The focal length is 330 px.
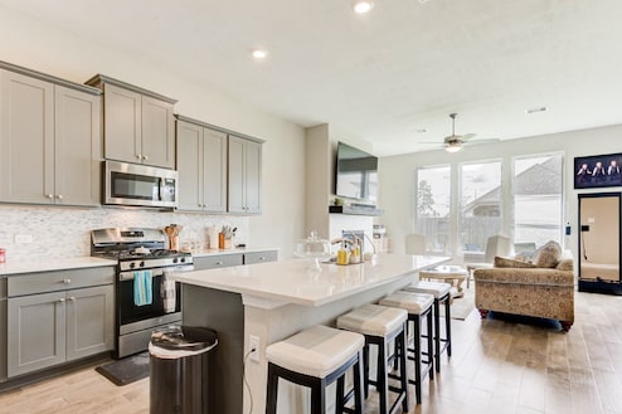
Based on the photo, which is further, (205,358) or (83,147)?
(83,147)

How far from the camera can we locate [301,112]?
5.50 meters

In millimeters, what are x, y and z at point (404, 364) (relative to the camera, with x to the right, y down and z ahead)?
(586, 1001, 2067)

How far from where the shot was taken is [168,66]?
152 inches

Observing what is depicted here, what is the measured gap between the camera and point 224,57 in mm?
3697

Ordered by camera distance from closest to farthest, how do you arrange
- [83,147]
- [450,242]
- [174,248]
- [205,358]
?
[205,358]
[83,147]
[174,248]
[450,242]

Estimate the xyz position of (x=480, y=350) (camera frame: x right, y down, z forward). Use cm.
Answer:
(170, 146, 336)

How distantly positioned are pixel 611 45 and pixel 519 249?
446 centimetres

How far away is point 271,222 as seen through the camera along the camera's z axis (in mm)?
5452

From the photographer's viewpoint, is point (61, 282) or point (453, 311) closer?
point (61, 282)

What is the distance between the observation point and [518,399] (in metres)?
2.39

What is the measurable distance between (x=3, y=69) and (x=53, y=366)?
2.34m

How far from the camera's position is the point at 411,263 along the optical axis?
2.84m

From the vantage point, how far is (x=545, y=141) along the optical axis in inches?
275

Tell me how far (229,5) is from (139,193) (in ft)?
6.30

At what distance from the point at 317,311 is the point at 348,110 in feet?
13.3

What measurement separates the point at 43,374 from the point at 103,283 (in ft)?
2.60

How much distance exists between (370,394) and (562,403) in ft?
4.38

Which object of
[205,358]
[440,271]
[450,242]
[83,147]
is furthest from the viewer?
[450,242]

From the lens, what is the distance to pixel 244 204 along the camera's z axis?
464 centimetres

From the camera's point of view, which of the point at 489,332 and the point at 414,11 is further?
the point at 489,332

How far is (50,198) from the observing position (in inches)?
106

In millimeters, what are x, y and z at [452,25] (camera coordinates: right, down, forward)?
(1269, -1630, 3226)
